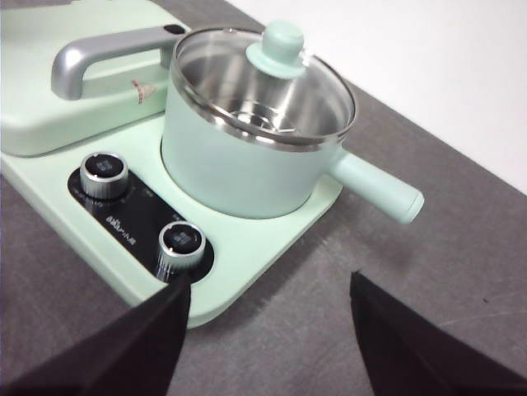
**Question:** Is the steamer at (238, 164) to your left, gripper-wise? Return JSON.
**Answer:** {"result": true}

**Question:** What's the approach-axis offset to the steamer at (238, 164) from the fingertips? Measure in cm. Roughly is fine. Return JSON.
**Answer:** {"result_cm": 16}

